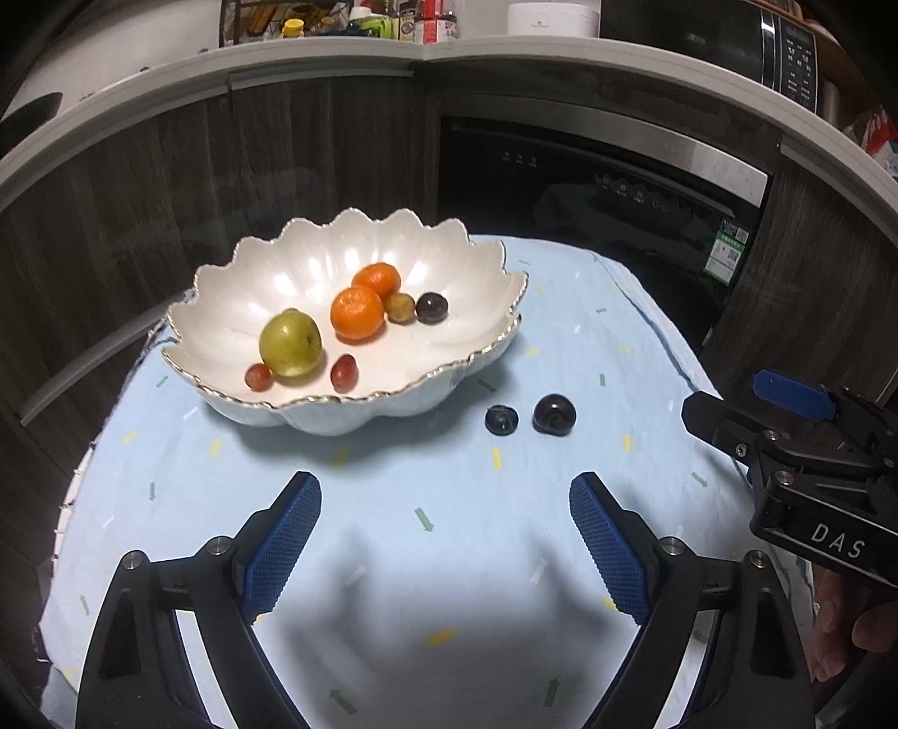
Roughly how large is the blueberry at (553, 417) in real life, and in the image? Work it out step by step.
Real span ≈ 2.7 cm
Edge pixels: (550, 434), (559, 394)
Span in pixels = √((559 − 550)² + (434 − 394)²) = 41 px
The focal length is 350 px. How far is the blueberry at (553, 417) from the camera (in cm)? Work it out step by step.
Distance = focal length × real span / span in pixels = 350 × 2.7 / 41 = 23.0 cm
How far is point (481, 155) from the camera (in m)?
0.533
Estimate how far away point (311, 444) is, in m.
0.212
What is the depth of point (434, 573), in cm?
15.8
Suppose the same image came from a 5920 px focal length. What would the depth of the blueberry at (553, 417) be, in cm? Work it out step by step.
Distance = focal length × real span / span in pixels = 5920 × 2.7 / 41 = 389.9 cm
